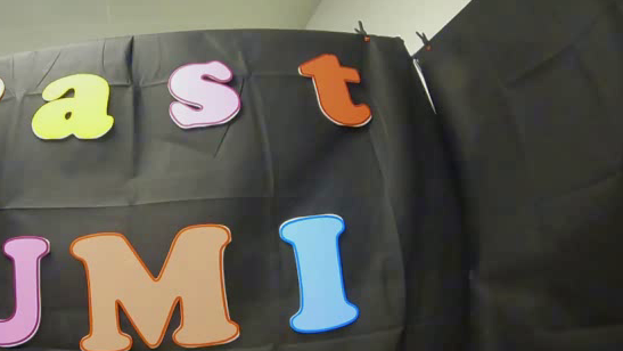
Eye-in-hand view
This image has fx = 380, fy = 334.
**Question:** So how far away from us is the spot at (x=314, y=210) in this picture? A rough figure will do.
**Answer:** Approximately 0.90 m.

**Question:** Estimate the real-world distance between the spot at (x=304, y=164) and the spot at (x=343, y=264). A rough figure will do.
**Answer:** Approximately 0.29 m.

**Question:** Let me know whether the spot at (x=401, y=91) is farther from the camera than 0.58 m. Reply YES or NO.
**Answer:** YES.

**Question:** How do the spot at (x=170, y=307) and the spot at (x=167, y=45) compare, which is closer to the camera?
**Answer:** The spot at (x=170, y=307).

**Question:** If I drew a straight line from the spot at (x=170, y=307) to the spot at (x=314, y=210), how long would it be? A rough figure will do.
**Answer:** Approximately 0.42 m.

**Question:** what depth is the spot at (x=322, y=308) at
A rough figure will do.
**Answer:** Approximately 0.79 m.

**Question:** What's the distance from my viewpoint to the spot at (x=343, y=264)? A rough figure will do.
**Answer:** Approximately 0.85 m.

